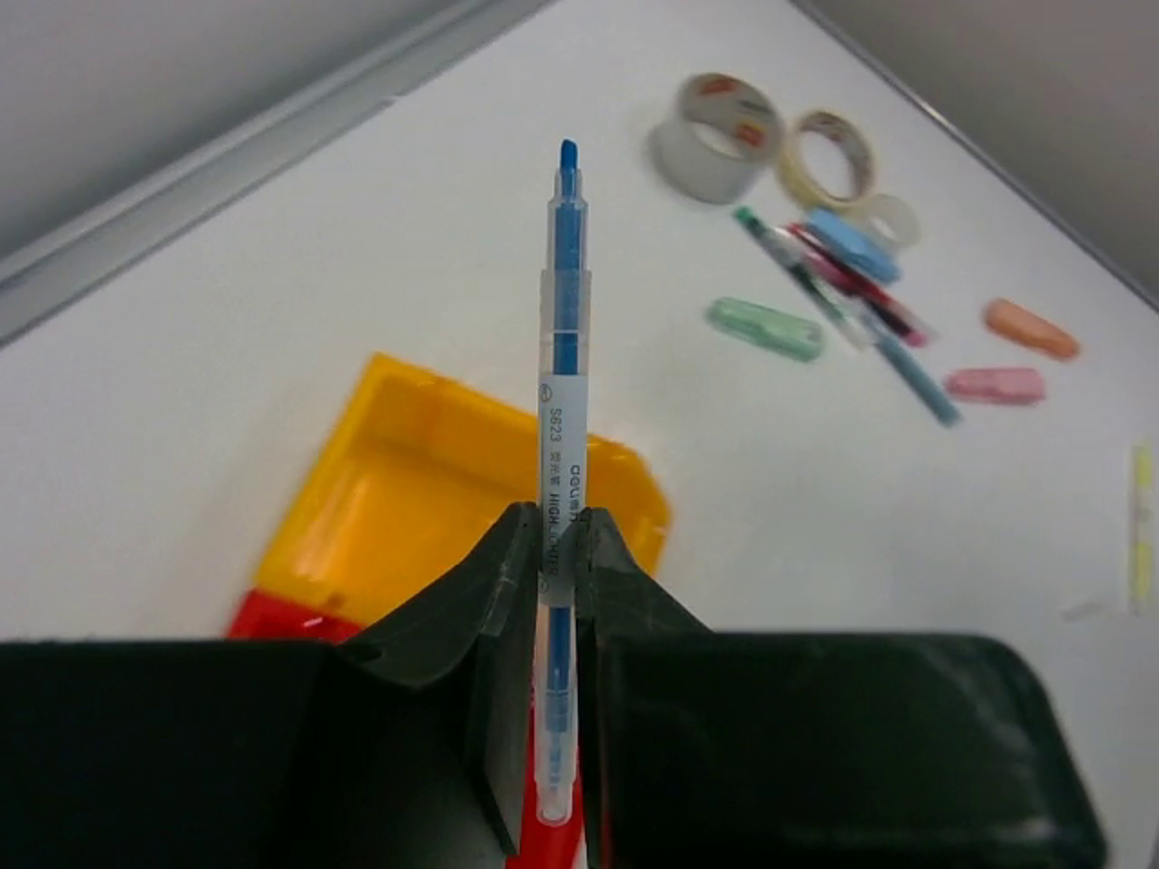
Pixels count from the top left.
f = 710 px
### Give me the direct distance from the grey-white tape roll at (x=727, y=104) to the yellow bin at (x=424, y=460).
roughly 0.363 m

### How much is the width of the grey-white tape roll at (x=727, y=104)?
My estimate is 0.079 m.

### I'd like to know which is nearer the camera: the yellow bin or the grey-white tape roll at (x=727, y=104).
The yellow bin is the nearer one.

